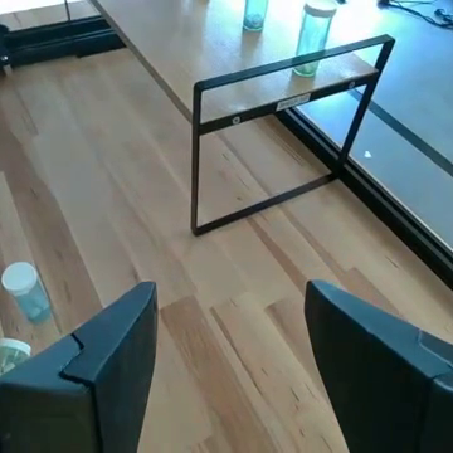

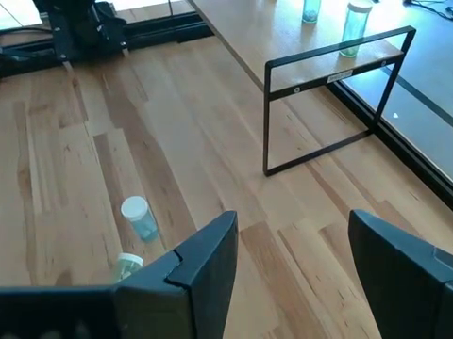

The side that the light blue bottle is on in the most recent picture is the left.
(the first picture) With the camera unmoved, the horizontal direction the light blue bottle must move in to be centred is right.
